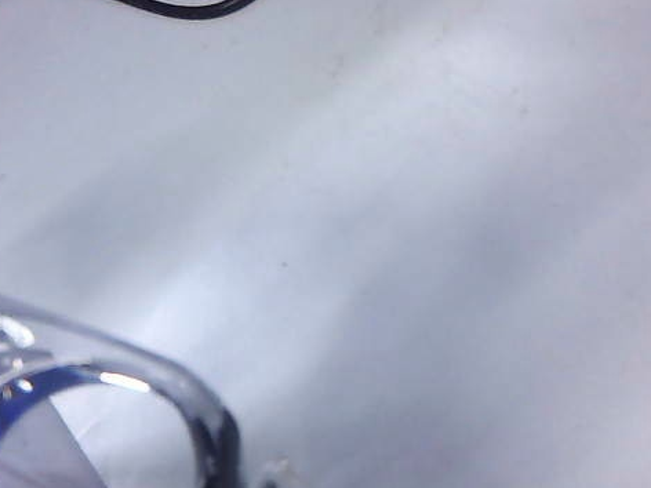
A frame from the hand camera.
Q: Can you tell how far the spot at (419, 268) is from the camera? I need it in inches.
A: 6.4
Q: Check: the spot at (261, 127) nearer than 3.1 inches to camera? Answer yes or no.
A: no
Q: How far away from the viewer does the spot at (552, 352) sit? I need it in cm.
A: 14.7
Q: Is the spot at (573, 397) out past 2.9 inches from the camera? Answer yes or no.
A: yes
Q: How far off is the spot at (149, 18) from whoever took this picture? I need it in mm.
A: 218
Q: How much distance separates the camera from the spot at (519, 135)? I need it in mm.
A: 169
